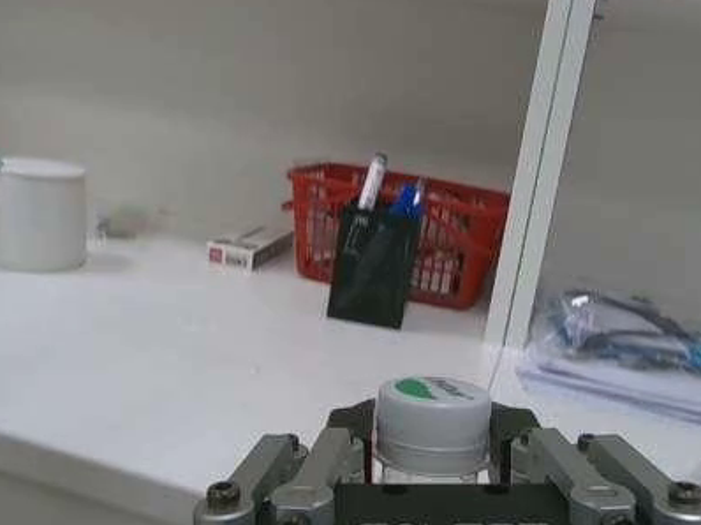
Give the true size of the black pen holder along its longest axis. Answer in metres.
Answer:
0.110 metres
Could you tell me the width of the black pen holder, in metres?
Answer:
0.070 metres
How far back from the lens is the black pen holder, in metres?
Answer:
0.630 metres
